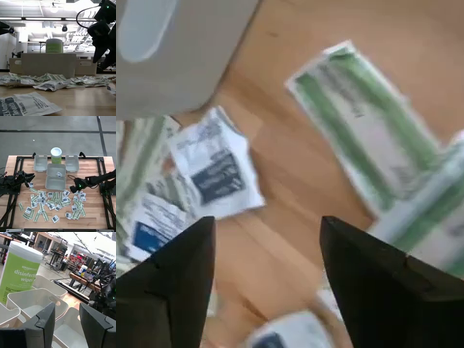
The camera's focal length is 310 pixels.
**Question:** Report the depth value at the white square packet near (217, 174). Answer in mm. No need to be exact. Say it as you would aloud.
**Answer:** one hundred sixty-five millimetres

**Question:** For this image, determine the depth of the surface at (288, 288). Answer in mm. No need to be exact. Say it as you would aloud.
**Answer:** one hundred fifty-seven millimetres

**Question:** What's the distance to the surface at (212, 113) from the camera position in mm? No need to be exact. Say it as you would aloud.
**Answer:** one hundred sixty millimetres

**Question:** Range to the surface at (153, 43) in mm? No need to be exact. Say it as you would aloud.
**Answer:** one hundred six millimetres

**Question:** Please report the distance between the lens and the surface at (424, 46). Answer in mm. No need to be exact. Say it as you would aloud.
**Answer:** one hundred twenty millimetres

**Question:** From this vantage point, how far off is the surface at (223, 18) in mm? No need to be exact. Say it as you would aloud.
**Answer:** one hundred thirty millimetres

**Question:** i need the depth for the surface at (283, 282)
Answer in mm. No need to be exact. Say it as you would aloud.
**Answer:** one hundred fifty-eight millimetres

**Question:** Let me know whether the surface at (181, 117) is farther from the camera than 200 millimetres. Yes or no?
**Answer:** no

